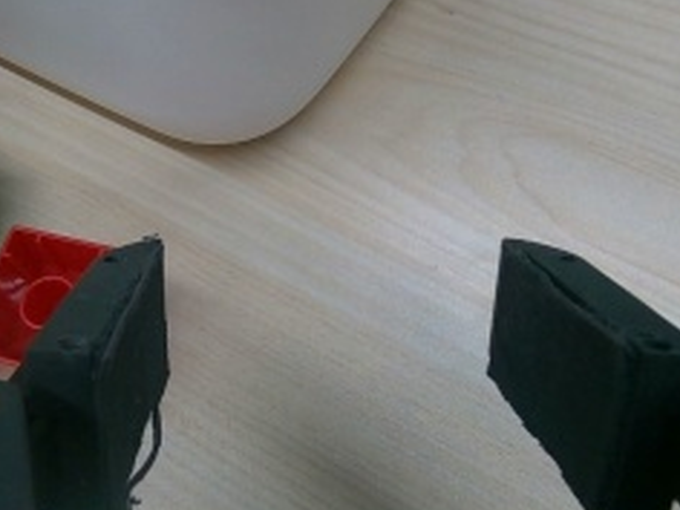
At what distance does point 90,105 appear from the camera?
0.612 feet

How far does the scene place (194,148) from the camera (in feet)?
0.59

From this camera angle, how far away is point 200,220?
0.554ft

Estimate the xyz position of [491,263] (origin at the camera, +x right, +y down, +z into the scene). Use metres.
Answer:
(0.038, 0.002, 0.166)

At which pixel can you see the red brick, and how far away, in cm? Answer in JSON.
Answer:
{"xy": [27, 292], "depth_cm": 13.3}

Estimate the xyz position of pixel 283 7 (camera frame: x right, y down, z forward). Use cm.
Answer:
(-1.2, -5.4, 13.4)

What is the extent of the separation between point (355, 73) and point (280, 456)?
4.56 inches

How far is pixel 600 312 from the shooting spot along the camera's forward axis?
0.260ft

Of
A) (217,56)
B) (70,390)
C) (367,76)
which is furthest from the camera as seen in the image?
(367,76)

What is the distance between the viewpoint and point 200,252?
0.540 feet

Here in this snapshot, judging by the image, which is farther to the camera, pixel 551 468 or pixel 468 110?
pixel 468 110

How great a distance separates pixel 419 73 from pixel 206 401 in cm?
11.7

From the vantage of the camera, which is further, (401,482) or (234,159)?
(234,159)

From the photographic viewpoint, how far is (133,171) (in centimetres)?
17.5

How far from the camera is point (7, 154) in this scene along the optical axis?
0.580 ft

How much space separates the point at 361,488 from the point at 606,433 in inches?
2.95

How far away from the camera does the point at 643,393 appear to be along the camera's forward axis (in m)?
0.07

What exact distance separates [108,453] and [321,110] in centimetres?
13.8
